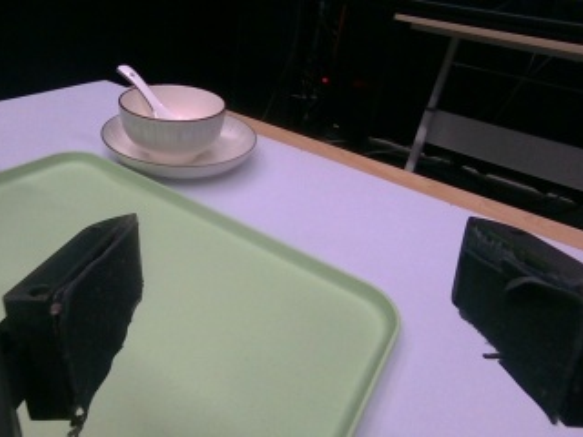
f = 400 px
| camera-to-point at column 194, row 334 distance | 25.7 centimetres |
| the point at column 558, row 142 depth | 158.3 centimetres |
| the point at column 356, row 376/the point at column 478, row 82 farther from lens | the point at column 478, row 82 |
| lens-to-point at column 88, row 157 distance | 41.2 centimetres |
